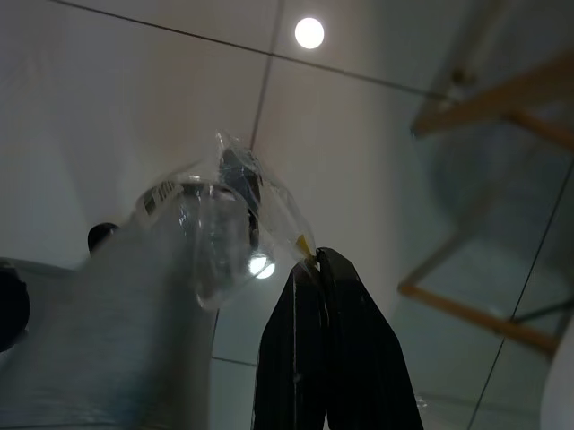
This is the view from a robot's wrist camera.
The 3D distance between the spot at (304,37) and the spot at (259,46) comes to 0.08 m.
The distance between the lens and the spot at (451,90) is 0.63 m.
Seen from the camera, the spot at (311,250) lies at a depth of 0.11 m.
